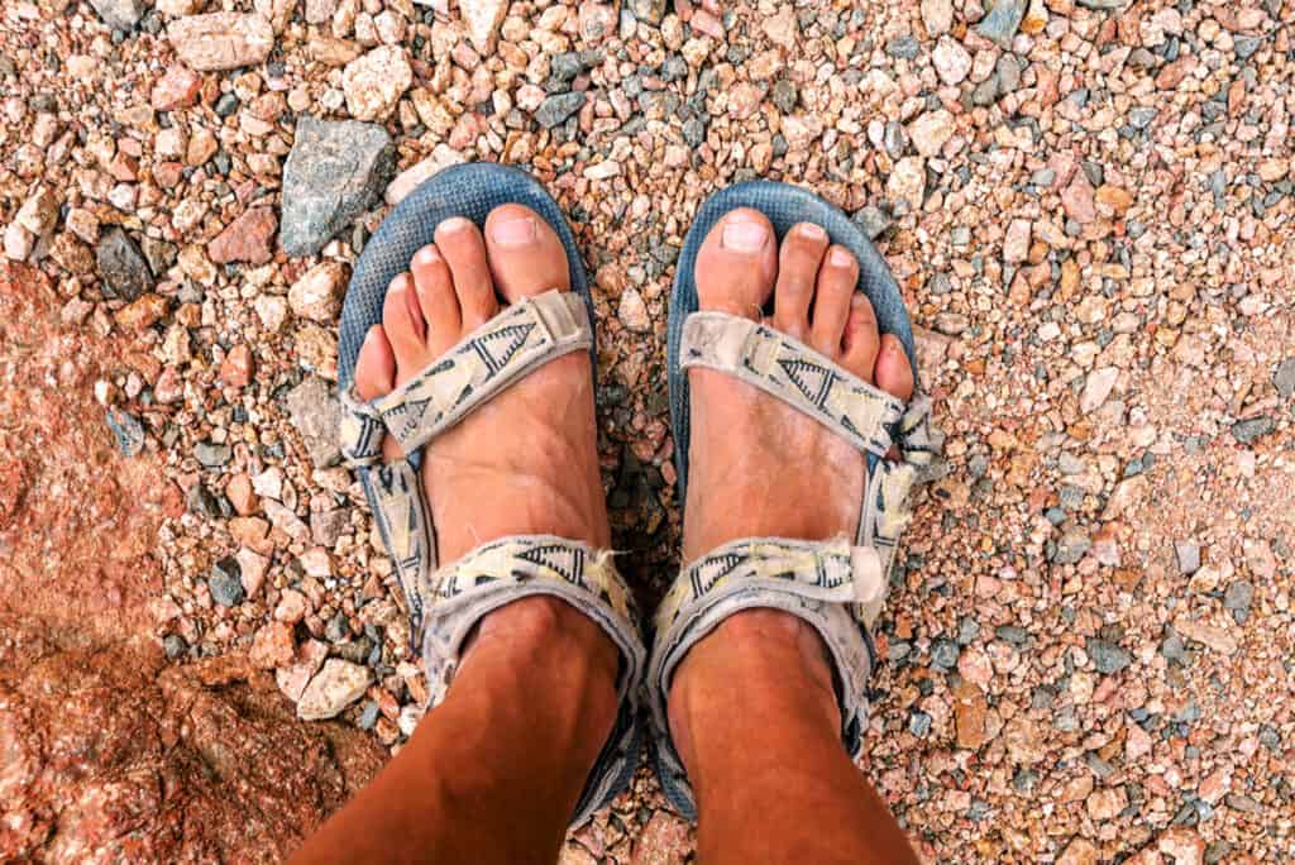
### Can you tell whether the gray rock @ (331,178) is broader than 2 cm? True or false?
True

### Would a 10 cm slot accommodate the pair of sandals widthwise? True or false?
False

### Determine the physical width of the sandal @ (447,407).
10.7 cm

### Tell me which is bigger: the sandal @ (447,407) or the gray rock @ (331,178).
The sandal

